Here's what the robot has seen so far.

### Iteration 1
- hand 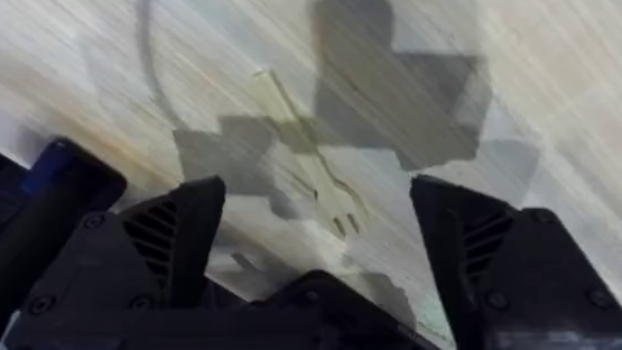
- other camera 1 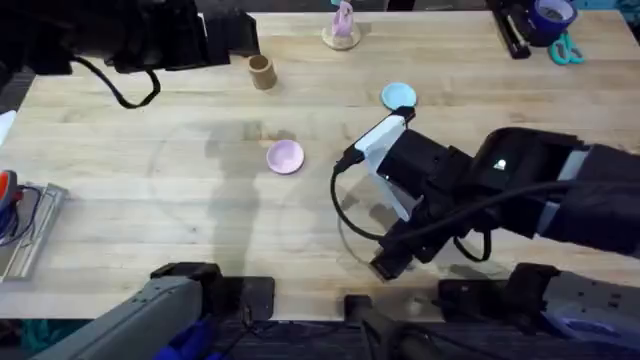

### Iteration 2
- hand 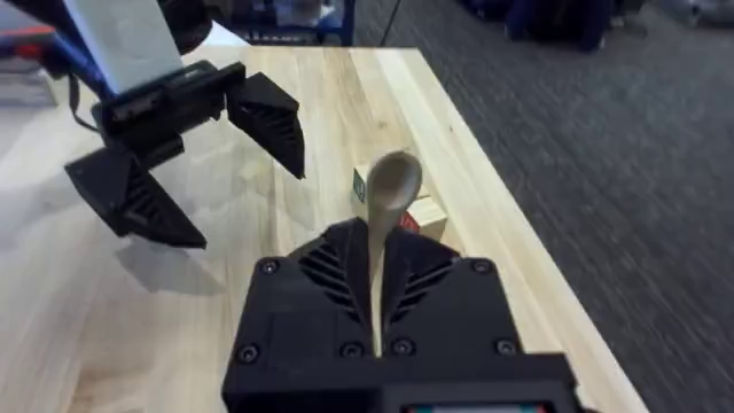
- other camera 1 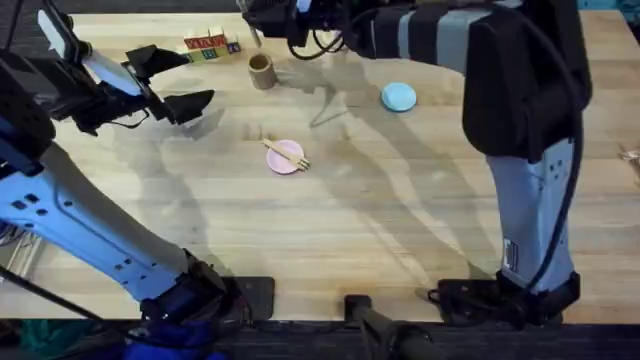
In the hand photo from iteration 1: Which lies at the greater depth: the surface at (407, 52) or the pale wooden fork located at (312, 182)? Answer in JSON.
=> {"estimate": "pale wooden fork located at (312, 182)"}
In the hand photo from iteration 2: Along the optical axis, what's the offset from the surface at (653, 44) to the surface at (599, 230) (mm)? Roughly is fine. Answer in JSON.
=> {"estimate_mm": -1820}
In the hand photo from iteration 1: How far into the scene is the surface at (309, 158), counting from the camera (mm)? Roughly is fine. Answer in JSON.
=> {"estimate_mm": 216}
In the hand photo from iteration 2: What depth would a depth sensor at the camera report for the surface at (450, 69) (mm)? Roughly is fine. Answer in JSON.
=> {"estimate_mm": 2797}
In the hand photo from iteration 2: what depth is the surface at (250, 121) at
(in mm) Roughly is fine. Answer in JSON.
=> {"estimate_mm": 368}
